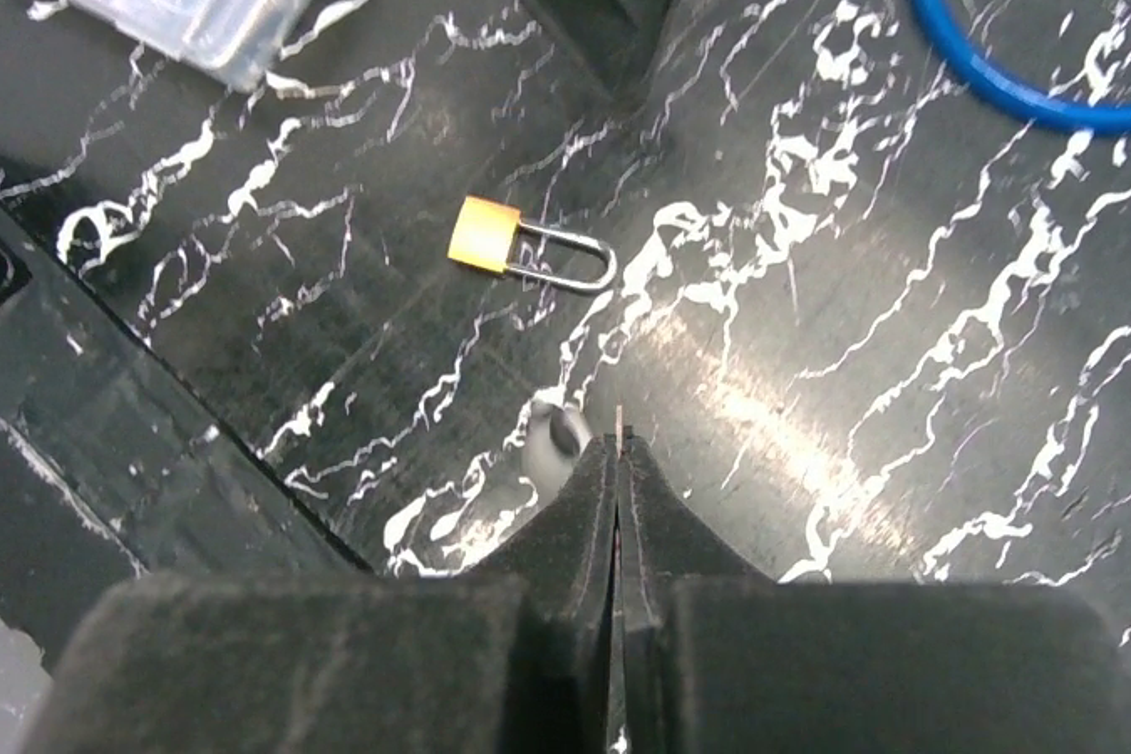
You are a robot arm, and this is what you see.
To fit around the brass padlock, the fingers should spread 25 mm.
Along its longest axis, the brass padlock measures 75 mm.
